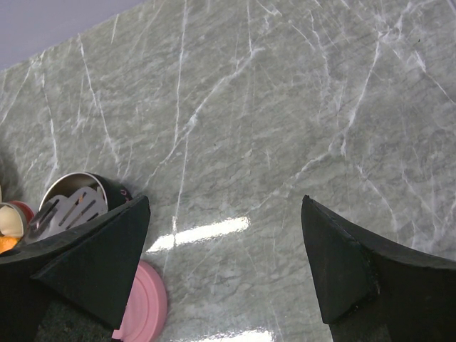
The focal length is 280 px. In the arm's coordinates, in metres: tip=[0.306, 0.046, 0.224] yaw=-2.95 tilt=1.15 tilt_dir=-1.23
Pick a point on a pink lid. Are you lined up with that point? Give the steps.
Pink lid: at (144, 316)
Going straight down, the gripper lands at: (285, 226)
Offset right in the image ≈ -0.179 m
Offset up in the image ≈ -0.112 m
Image right, in the arm's axes = (cos(yaw), sin(yaw)) = (cos(-2.95), sin(-2.95)) = (-0.982, -0.190)
Image up, in the arm's axes = (-sin(yaw), cos(yaw)) = (0.190, -0.982)
Move = offset right · image right + offset up · image up = -0.179 · (-0.982, -0.190) + (-0.112) · (0.190, -0.982) = (0.154, 0.144) m
Target = tip + move = (0.306, 0.046) + (0.154, 0.144) = (0.460, 0.190) m
Length of the move = √(0.154² + 0.144²) = 0.211 m
Lined up (within 0.02 m)? 0.211 ≥ 0.02, so no
